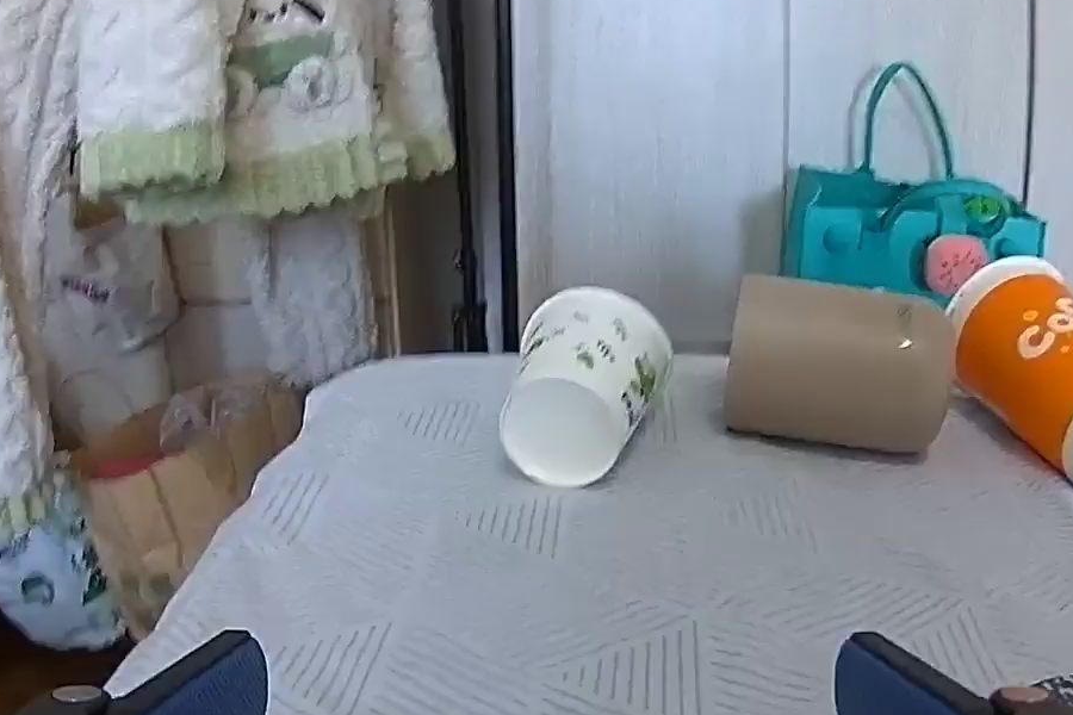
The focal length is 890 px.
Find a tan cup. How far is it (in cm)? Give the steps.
Location: (825, 365)
Edge pixels: (830, 444), (852, 288)
Apparent size = √((852 - 830)² + (444 - 288)²) = 158 px
Actual size ≈ 7.4 cm
Distance from the camera = focal length · actual size / apparent size = 890 · 7.4 / 158 = 41.7 cm
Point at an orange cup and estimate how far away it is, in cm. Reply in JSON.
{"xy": [1037, 360], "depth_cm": 38.8}
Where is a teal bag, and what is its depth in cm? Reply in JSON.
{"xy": [858, 231], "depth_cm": 89.8}
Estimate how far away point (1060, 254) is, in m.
1.102
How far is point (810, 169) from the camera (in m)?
1.015
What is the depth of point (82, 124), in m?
0.624
